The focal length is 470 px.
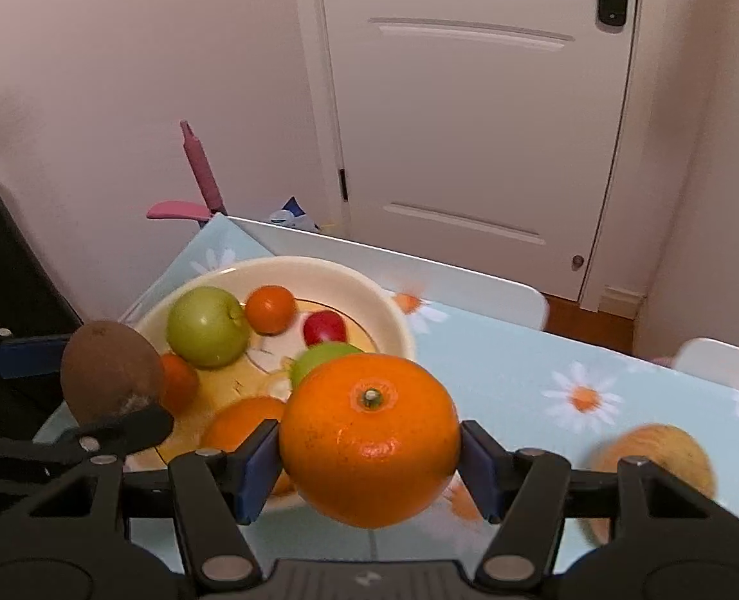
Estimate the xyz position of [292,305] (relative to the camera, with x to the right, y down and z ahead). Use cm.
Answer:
(-5.4, 0.3, 33.2)

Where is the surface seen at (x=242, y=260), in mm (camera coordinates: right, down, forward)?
(-103, -32, 383)

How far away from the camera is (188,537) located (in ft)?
0.202

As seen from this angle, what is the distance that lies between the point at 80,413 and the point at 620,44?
3.643 ft

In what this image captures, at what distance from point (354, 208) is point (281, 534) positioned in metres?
1.327

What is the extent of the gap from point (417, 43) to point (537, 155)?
0.403 meters

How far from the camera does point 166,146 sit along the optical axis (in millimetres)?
865

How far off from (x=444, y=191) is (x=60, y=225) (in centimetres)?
98.1

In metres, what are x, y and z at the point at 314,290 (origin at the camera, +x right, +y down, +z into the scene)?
(-0.040, -0.007, 0.351)

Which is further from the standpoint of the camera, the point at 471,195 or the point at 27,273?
the point at 471,195

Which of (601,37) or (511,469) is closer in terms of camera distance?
(511,469)

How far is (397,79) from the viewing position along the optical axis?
1.135 metres

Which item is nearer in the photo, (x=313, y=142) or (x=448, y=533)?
(x=448, y=533)

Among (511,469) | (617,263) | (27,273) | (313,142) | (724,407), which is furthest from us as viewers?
(313,142)

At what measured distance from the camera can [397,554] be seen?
229mm

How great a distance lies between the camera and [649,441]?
0.650ft

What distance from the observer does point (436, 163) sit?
1.258 meters

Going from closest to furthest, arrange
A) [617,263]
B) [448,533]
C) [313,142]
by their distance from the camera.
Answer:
1. [448,533]
2. [617,263]
3. [313,142]

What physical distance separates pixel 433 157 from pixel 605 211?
0.481 m

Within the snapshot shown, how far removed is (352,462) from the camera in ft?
0.371

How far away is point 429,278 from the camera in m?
0.344

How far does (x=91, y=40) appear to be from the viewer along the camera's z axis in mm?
617

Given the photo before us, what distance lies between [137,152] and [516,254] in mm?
1033
